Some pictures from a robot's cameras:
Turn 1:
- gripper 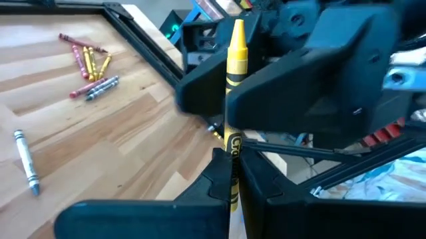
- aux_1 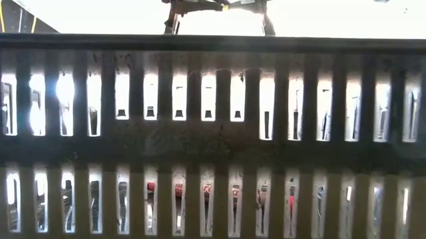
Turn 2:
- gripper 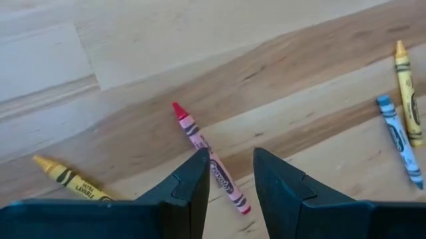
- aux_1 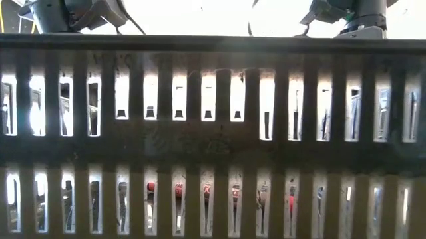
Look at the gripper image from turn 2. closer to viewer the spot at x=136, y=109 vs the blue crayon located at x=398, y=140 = the spot at x=136, y=109
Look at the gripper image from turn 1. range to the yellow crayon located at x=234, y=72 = 83 millimetres
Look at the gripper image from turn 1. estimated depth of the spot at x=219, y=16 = 1488 millimetres
